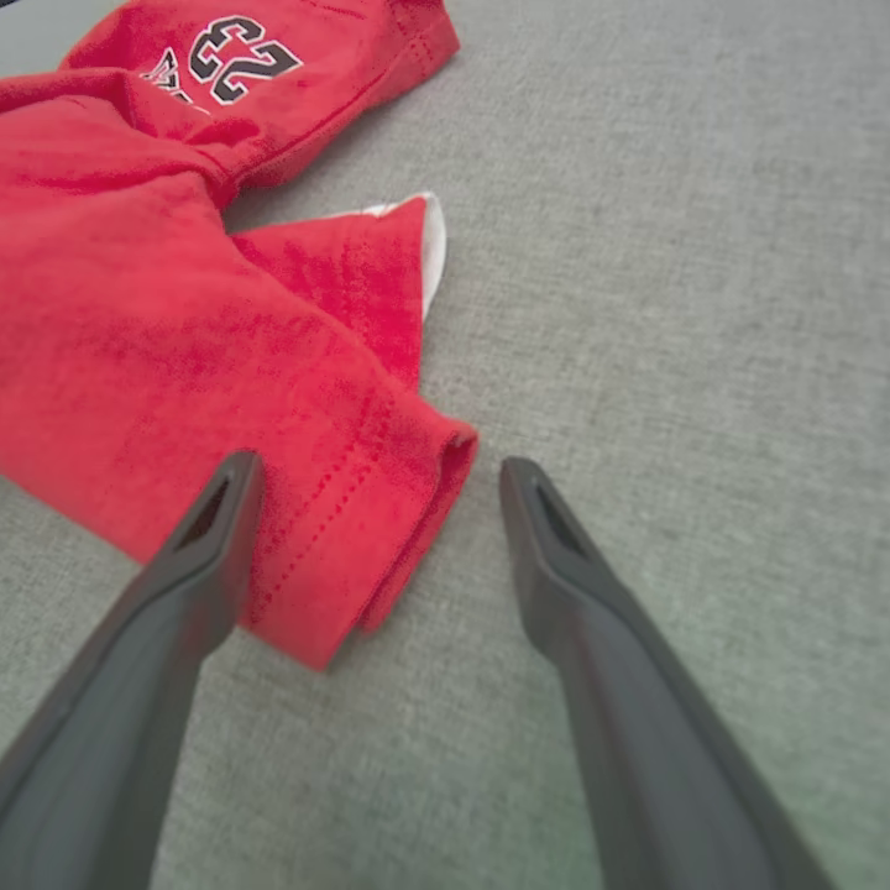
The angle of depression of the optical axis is 58°.
